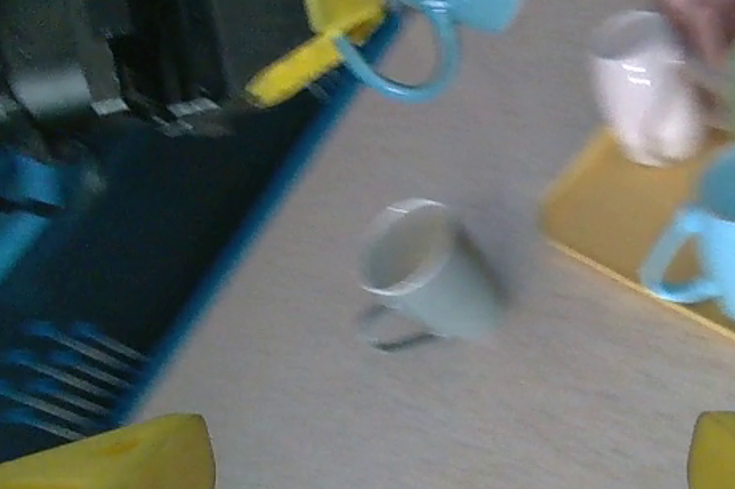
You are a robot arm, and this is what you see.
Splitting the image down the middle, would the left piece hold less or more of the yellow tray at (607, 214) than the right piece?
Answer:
Less.
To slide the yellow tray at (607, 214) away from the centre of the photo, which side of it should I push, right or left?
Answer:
Left.
